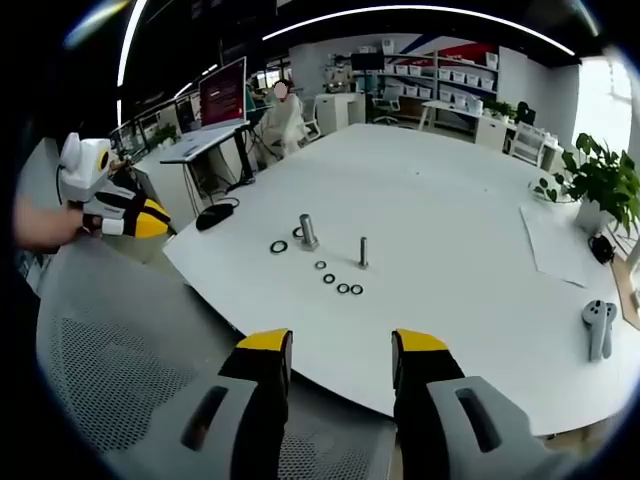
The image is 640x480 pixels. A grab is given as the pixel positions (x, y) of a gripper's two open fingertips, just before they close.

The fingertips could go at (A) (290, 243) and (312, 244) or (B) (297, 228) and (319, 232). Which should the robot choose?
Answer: B

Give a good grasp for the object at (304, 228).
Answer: [[297, 230], [317, 232]]

